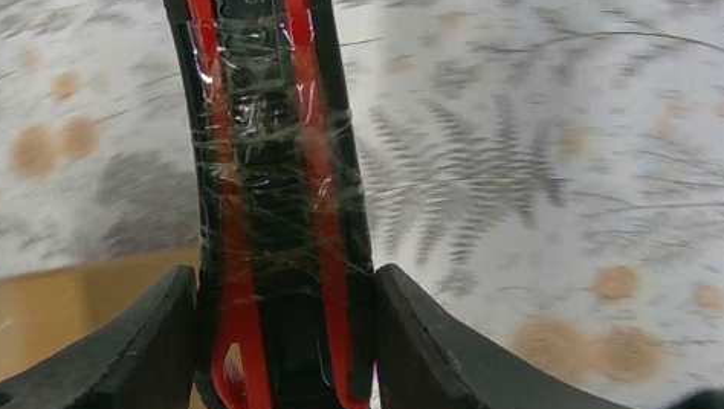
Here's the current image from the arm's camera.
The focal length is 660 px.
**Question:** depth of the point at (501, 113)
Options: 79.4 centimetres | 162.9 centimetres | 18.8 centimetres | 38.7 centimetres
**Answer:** 38.7 centimetres

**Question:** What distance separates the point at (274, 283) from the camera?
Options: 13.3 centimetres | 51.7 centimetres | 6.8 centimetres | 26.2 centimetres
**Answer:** 13.3 centimetres

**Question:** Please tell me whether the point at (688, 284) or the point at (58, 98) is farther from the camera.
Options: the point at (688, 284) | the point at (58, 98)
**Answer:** the point at (58, 98)

